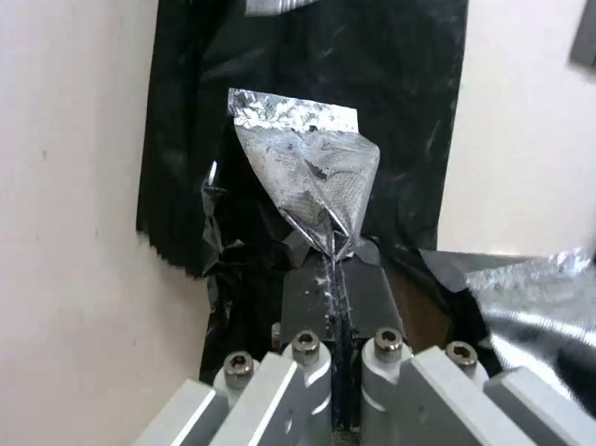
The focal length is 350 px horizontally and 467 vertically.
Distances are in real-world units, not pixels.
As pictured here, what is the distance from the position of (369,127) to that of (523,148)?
35.3cm

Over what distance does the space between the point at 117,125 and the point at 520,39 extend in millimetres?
552

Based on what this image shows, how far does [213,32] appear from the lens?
31.4cm

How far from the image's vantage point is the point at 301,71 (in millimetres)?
353

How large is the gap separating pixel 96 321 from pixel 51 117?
7.04 inches

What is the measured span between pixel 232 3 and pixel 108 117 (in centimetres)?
15.8

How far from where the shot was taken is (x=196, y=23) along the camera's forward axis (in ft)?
1.00

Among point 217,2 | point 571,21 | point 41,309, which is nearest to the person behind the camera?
point 217,2

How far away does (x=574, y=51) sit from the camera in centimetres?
55.6

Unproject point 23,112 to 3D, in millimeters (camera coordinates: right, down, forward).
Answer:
(-259, -79, 330)

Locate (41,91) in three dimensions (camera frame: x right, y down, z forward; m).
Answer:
(-0.242, -0.094, 0.331)

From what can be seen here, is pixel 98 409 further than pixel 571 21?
No

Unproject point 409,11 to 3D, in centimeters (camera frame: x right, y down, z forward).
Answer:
(11.8, -16.9, 37.1)

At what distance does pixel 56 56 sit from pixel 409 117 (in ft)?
1.19

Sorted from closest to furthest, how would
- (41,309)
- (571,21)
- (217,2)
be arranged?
1. (217,2)
2. (41,309)
3. (571,21)

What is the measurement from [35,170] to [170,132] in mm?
144

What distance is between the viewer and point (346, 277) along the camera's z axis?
0.449 ft

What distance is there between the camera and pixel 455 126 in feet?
1.70

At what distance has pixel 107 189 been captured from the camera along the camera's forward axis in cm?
37.7

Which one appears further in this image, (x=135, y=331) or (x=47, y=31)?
(x=135, y=331)

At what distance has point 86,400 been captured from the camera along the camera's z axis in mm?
432

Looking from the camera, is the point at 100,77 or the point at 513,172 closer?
the point at 100,77

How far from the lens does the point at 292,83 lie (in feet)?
1.16
